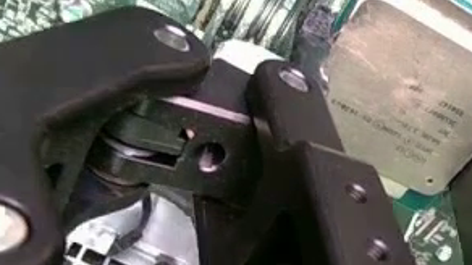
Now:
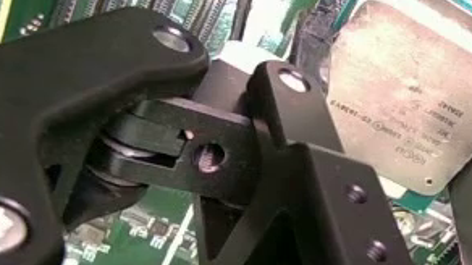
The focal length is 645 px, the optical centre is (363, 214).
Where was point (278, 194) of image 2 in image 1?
on the gripper
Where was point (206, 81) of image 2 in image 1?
on the gripper
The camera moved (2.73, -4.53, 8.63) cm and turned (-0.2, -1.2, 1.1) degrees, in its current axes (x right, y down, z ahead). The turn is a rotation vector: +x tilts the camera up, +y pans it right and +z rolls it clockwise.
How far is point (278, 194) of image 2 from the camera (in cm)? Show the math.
Match in image 1: it moves with the camera, so can't triangulate
Depth ≈ 9.6 cm
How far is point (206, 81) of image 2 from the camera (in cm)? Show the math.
Match in image 1: it moves with the camera, so can't triangulate
Depth ≈ 11.4 cm
